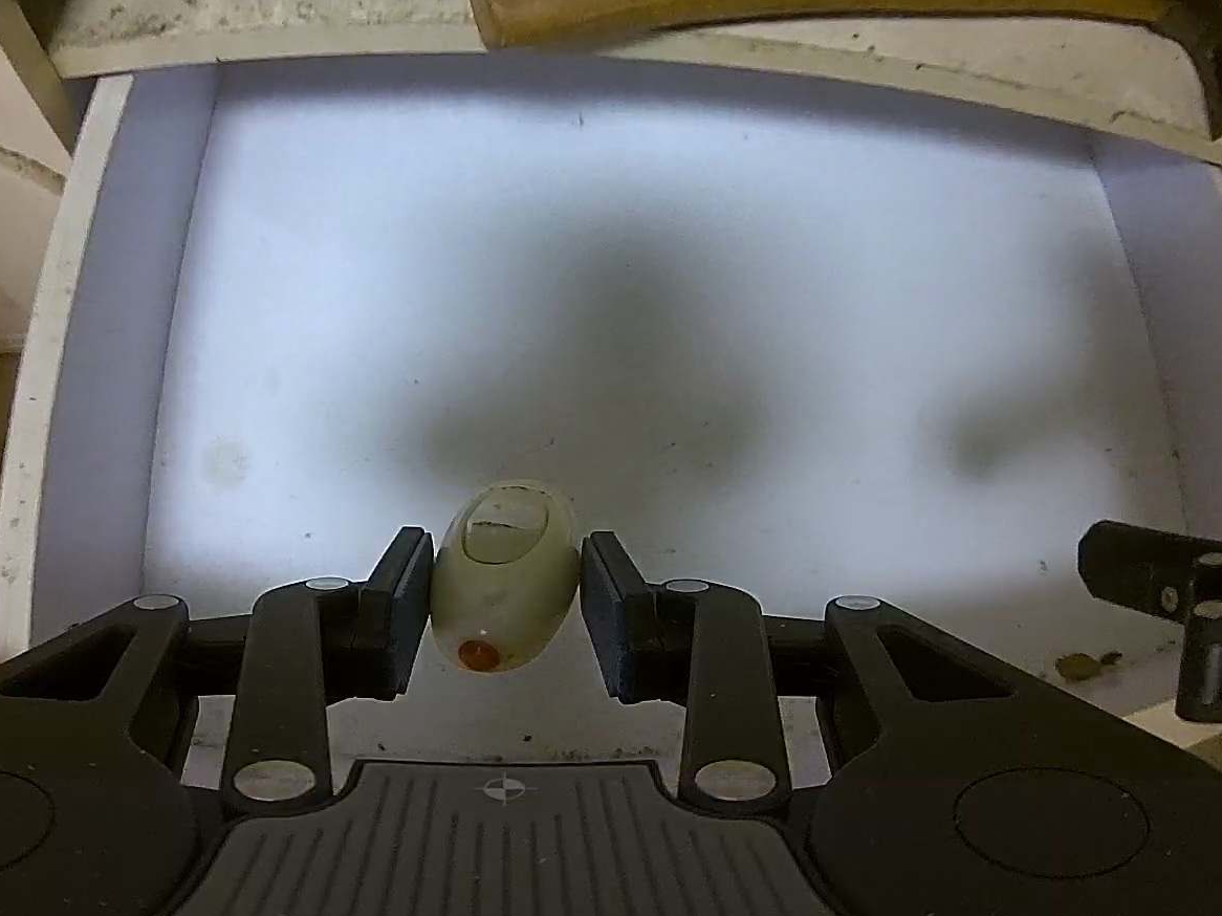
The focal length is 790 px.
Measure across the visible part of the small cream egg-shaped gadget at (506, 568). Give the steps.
Actual size ≈ 3.8 cm
Endpoints: (490, 674), (521, 480)
Size in the image = √((521 - 490)² + (674 - 480)²) = 196 px
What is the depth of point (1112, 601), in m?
0.129
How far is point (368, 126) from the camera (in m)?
0.272
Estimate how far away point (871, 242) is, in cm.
26.4
